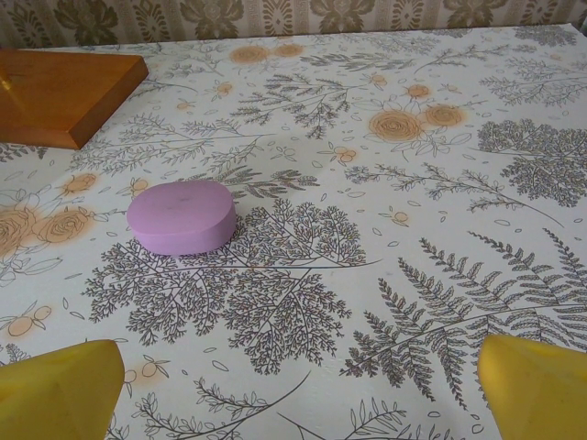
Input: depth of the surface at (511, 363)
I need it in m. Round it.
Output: Estimated at 0.08 metres.
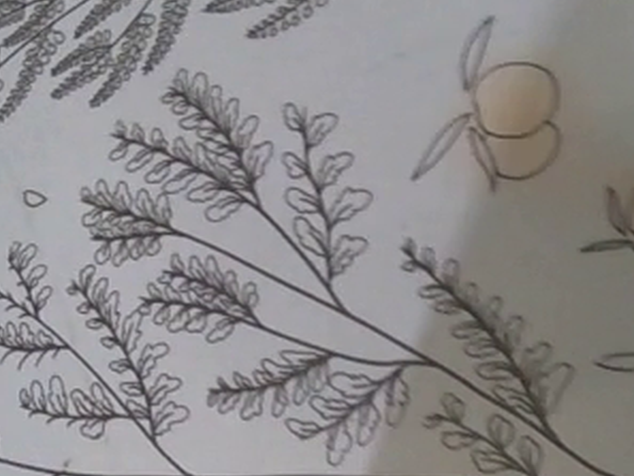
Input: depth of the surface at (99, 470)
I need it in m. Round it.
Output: Estimated at 0.11 metres.
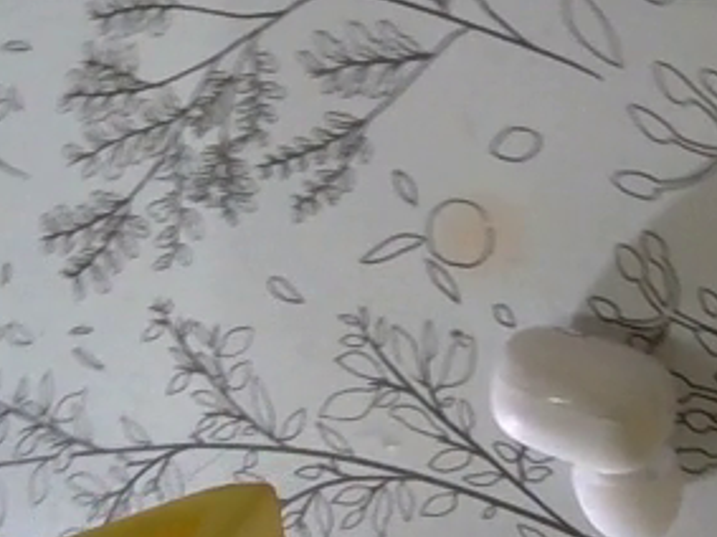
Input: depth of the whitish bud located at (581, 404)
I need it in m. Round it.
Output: Estimated at 0.11 metres.
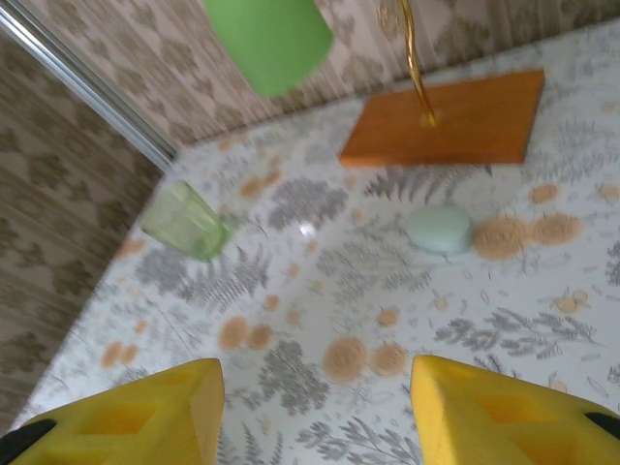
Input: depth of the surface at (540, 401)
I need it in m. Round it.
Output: Estimated at 0.07 metres.
